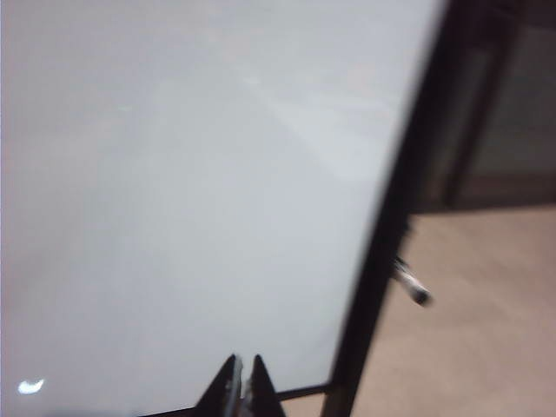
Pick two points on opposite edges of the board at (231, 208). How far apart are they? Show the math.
Real span ~ 30.9 cm
Opposite edges: (6, 208), (377, 208)
Apparent span = 377 - 6 = 371 px
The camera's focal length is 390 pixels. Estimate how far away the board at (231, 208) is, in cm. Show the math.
Distance from the camera = focal length * real span / apparent span = 390 * 30.9 / 371 = 32.5 cm
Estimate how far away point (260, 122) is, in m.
0.313
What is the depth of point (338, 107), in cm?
32.4
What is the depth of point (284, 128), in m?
0.320
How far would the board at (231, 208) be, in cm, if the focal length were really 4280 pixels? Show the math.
Distance from the camera = focal length * real span / apparent span = 4280 * 30.9 / 371 = 356.5 cm
